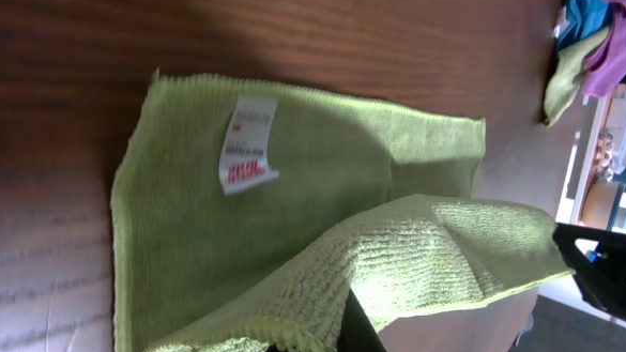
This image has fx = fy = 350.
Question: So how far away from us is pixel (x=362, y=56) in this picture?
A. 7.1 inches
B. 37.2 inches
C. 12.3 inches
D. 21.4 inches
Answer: A

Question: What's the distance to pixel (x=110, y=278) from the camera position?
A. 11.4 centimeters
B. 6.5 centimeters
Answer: A

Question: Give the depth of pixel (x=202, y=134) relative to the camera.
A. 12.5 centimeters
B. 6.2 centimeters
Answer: A

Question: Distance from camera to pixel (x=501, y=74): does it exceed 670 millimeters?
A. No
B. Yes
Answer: A

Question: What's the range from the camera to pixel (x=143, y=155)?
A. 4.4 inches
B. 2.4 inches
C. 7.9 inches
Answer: A

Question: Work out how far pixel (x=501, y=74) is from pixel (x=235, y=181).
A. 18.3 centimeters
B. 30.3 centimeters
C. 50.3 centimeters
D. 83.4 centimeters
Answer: B

